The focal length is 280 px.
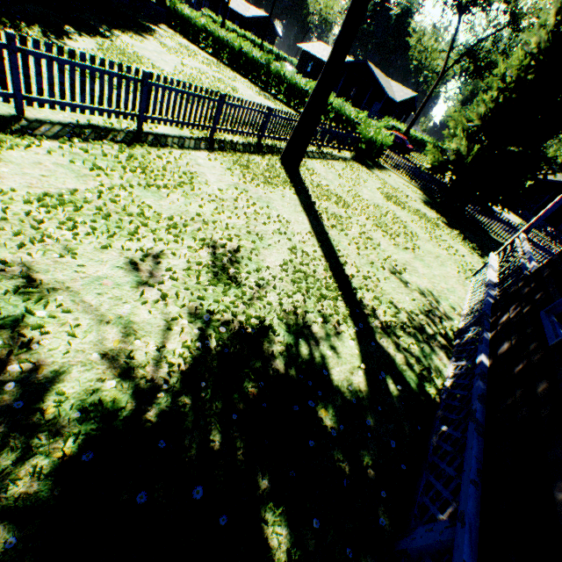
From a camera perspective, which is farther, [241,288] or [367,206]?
[367,206]

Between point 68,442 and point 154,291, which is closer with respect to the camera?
point 68,442

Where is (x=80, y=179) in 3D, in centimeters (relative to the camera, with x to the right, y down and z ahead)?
(-360, -182, 504)

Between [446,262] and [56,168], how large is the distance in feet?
38.1

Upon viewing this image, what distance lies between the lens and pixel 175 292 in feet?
13.4

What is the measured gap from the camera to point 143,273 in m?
4.10

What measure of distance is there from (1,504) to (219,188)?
628 cm

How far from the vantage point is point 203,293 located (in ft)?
14.0

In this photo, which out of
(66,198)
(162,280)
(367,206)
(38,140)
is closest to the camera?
(162,280)

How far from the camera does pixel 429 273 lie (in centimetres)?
895

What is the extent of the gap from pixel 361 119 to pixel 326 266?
1831 cm

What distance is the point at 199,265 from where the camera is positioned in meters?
4.72

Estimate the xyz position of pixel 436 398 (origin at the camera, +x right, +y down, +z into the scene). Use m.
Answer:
(2.67, 2.01, 4.82)

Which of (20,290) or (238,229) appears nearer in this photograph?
(20,290)

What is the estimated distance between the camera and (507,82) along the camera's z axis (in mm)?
15062

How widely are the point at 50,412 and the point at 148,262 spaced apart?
7.54 ft

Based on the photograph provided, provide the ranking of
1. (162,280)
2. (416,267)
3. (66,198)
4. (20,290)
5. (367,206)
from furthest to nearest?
(367,206) → (416,267) → (66,198) → (162,280) → (20,290)

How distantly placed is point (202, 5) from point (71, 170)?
75789 mm

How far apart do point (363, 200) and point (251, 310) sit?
925 centimetres

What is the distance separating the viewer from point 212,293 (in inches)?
173

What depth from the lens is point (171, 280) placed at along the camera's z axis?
4199 millimetres

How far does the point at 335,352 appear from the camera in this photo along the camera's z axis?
15.1 ft

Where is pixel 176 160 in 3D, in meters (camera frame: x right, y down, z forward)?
(-2.64, -3.06, 7.12)
